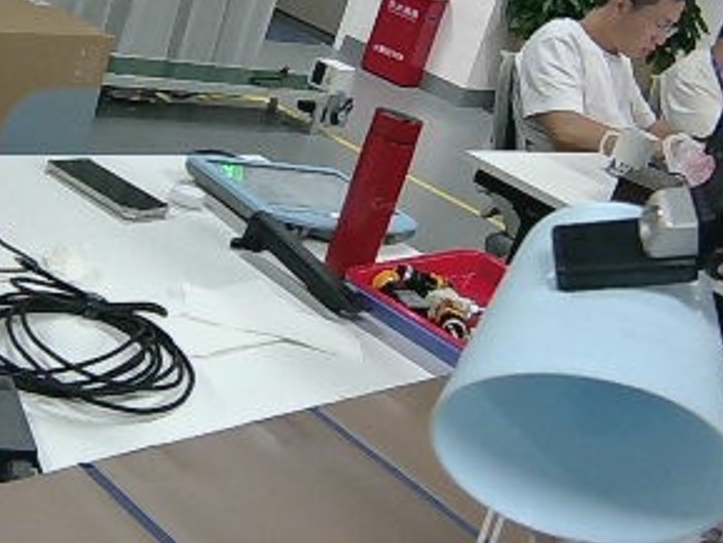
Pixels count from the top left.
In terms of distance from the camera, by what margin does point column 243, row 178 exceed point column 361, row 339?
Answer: 27.9 centimeters more distance.
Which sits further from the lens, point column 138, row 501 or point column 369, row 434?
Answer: Point column 369, row 434 sits farther back.
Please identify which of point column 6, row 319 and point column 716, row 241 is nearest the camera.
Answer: I'd say point column 716, row 241.
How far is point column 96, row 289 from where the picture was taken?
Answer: I'd estimate 121.0 centimeters.
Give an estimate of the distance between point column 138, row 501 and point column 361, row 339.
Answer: Close to 57.9 centimeters.
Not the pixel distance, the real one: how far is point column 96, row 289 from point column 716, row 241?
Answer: The distance is about 96.2 centimeters.
